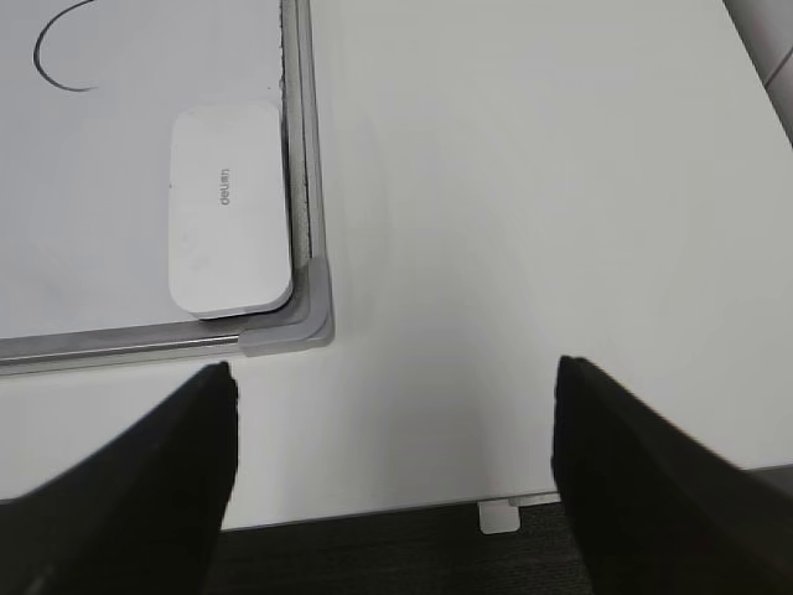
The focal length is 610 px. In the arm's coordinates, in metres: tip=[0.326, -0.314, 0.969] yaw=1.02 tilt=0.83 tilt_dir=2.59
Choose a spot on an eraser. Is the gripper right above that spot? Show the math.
Eraser: at (228, 207)
Going straight down, the gripper lands at: (385, 480)
Error right in the image ≈ -0.083 m
Error up in the image ≈ 0.137 m
Image right, in the arm's axes = (cos(yaw), sin(yaw)) = (cos(1.02), sin(1.02)) = (0.523, 0.852)
Image up, in the arm's axes = (-sin(yaw), cos(yaw)) = (-0.852, 0.523)
Move = error right · image right + error up · image up = -0.083 · (0.523, 0.852) + 0.137 · (-0.852, 0.523) = (-0.160, 0.001) m
Target = tip + move = (0.326, -0.314) + (-0.160, 0.001) = (0.166, -0.313) m
Distance to move = √((-0.160)² + 0.001²) = 0.160 m
Lined up (within 0.02 m)? 0.160 ≥ 0.02, so no
